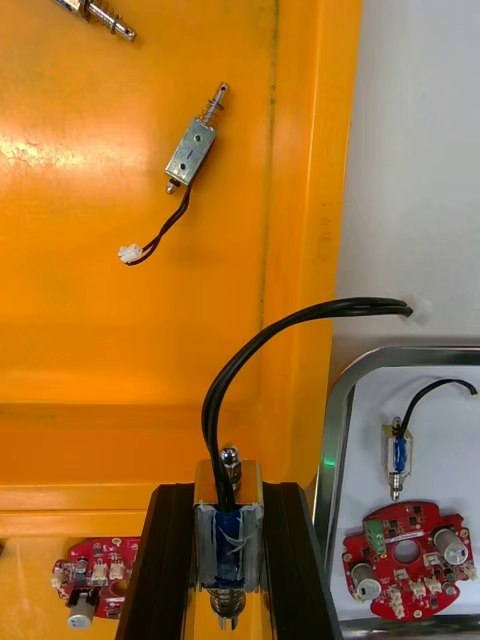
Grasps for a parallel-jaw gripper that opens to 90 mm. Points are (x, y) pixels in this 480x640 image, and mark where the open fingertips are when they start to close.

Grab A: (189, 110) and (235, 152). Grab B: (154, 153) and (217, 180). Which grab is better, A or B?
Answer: B

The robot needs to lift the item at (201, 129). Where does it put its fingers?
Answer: [[157, 143], [219, 182]]

